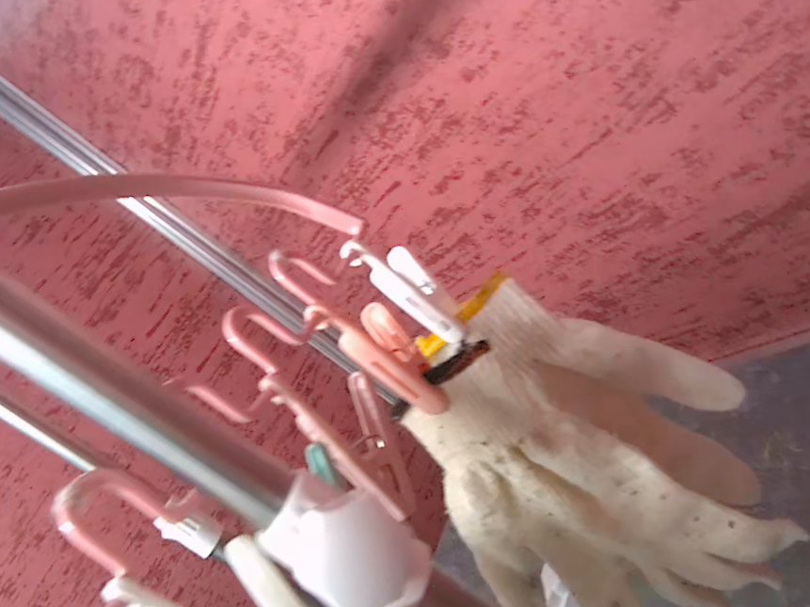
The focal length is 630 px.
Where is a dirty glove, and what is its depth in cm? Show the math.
Position in the image: (575, 466)
Endpoints: (451, 521), (738, 382)
Span in the image = √((738 - 451)² + (521 - 382)²) = 319 px
Real span ≈ 15.7 cm
Depth = focal length · real span / span in the image = 630 · 15.7 / 319 = 31.0 cm
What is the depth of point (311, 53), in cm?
63.3
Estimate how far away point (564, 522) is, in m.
0.32
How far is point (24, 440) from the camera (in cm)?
83.5
